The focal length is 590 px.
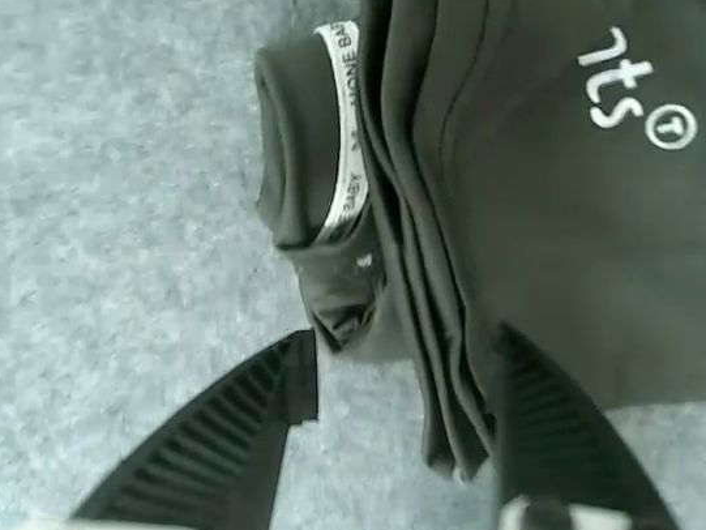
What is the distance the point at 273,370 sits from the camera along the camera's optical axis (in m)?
0.119

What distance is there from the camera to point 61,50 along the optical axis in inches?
6.91

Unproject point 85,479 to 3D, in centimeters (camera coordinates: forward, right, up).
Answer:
(22.6, -10.2, -8.1)

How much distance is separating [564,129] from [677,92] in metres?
0.030

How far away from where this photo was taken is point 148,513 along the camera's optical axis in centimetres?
8.2

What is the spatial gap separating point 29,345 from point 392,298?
0.438ft

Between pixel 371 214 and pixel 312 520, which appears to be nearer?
pixel 371 214

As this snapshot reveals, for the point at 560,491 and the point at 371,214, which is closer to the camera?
the point at 560,491

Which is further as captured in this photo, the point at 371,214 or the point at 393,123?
the point at 371,214

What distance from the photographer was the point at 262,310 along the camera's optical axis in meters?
0.203

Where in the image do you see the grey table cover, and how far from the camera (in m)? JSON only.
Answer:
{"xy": [51, 129], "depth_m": 0.183}

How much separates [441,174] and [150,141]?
9.4cm

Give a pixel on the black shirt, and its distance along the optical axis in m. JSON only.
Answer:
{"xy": [561, 193], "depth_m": 0.159}

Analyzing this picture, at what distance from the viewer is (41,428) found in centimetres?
21.9

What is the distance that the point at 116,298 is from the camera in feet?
0.659

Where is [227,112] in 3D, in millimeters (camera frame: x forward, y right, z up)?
(181, -39, 47)

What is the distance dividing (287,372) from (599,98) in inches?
4.24

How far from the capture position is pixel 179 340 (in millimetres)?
207

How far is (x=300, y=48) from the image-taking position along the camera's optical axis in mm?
153
